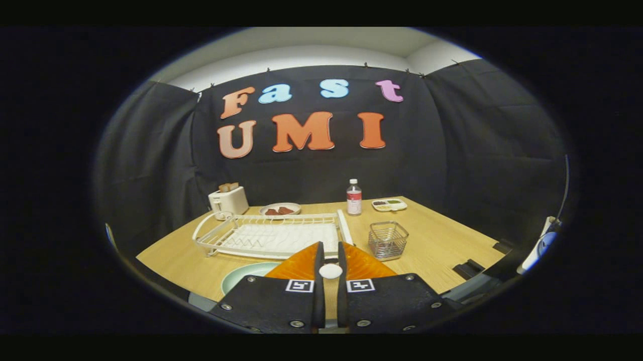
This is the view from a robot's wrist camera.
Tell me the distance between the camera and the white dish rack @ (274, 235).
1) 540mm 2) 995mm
1

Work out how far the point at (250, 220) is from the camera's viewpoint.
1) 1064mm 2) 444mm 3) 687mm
3

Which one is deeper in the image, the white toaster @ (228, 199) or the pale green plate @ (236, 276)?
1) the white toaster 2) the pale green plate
1

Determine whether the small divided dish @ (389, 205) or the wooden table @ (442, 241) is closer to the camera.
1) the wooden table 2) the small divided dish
1

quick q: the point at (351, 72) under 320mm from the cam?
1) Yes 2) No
2

